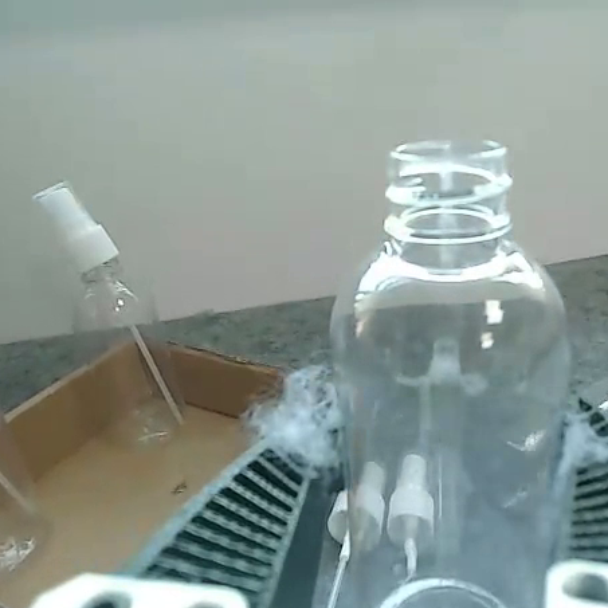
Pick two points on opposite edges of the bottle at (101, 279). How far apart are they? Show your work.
True span ≈ 14.2 cm
Edge pixels: (72, 191), (155, 442)
Span in pixels = sqrt((155 - 72)^2 + (442 - 191)^2) = 264 px
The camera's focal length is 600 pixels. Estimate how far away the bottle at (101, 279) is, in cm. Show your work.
Distance from the camera = focal length * true span / span in pixels = 600 * 14.2 / 264 = 32.3 cm
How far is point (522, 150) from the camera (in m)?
0.46
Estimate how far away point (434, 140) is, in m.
0.44
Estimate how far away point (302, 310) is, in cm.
46.4
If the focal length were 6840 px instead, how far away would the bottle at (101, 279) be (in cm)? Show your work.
Distance from the camera = focal length * true span / span in pixels = 6840 * 14.2 / 264 = 367.9 cm
